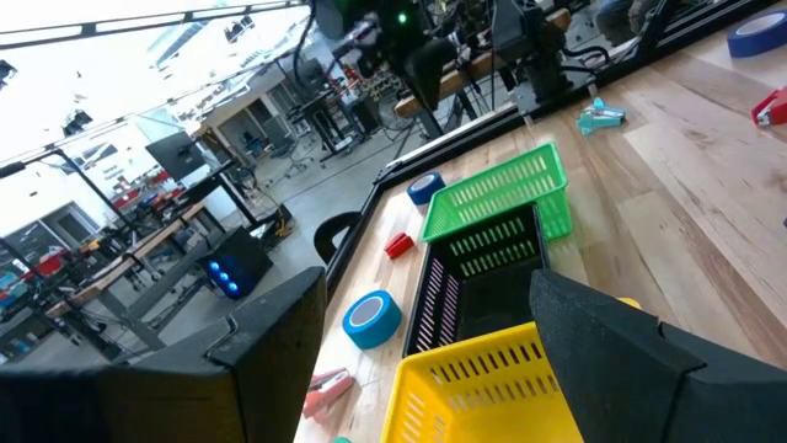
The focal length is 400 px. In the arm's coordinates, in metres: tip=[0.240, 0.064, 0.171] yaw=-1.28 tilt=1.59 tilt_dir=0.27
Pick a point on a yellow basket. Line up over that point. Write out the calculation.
Yellow basket: at (476, 389)
Spot straight below the gripper: below the picture
Offset right in the picture ≈ -0.034 m
Offset up in the picture ≈ 0.123 m
Picture right, in the arm's axes = (cos(yaw), sin(yaw)) = (cos(-1.28), sin(-1.28)) = (0.287, -0.958)
Picture up, in the arm's axes = (-sin(yaw), cos(yaw)) = (0.958, 0.287)
Move = offset right × picture right + offset up × picture up = -0.034 × (0.287, -0.958) + 0.123 × (0.958, 0.287) = (0.108, 0.068) m
Goal = tip + move = (0.240, 0.064) + (0.108, 0.068) = (0.348, 0.132) m
Distance to move = √(0.108² + 0.068²) = 0.128 m
Lined up before the move (within 0.02 m)? 0.128 ≥ 0.02, so no
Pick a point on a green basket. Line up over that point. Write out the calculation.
Green basket: at (525, 180)
Spot straight below the gripper: below the picture
Offset right in the picture ≈ 0.097 m
Offset up in the picture ≈ 0.354 m
Picture right, in the arm's axes = (cos(yaw), sin(yaw)) = (cos(-1.28), sin(-1.28)) = (0.287, -0.958)
Picture up, in the arm's axes = (-sin(yaw), cos(yaw)) = (0.958, 0.287)
Move = offset right × picture right + offset up × picture up = 0.097 × (0.287, -0.958) + 0.354 × (0.958, 0.287) = (0.367, 0.009) m
Goal = tip + move = (0.240, 0.064) + (0.367, 0.009) = (0.607, 0.073) m
Distance to move = √(0.367² + 0.009²) = 0.367 m
Lined up before the move (within 0.02 m)? 0.367 ≥ 0.02, so no
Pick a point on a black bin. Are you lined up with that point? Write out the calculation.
Black bin: at (482, 262)
Spot straight below the gripper: below the picture
Offset right in the picture ≈ 0.008 m
Offset up in the picture ≈ 0.271 m
Picture right, in the arm's axes = (cos(yaw), sin(yaw)) = (cos(-1.28), sin(-1.28)) = (0.287, -0.958)
Picture up, in the arm's axes = (-sin(yaw), cos(yaw)) = (0.958, 0.287)
Move = offset right × picture right + offset up × picture up = 0.008 × (0.287, -0.958) + 0.271 × (0.958, 0.287) = (0.262, 0.070) m
Goal = tip + move = (0.240, 0.064) + (0.262, 0.070) = (0.502, 0.134) m
Distance to move = √(0.262² + 0.070²) = 0.271 m
Lined up (within 0.02 m)? 0.271 ≥ 0.02, so no
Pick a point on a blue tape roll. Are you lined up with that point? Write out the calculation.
Blue tape roll: at (373, 318)
Spot straight below the gripper: below the picture
Offset right in the picture ≈ -0.116 m
Offset up in the picture ≈ 0.260 m
Picture right, in the arm's axes = (cos(yaw), sin(yaw)) = (cos(-1.28), sin(-1.28)) = (0.287, -0.958)
Picture up, in the arm's axes = (-sin(yaw), cos(yaw)) = (0.958, 0.287)
Move = offset right × picture right + offset up × picture up = -0.116 × (0.287, -0.958) + 0.260 × (0.958, 0.287) = (0.216, 0.186) m
Goal = tip + move = (0.240, 0.064) + (0.216, 0.186) = (0.456, 0.250) m
Distance to move = √(0.216² + 0.186²) = 0.285 m
Lined up (within 0.02 m)? 0.285 ≥ 0.02, so no
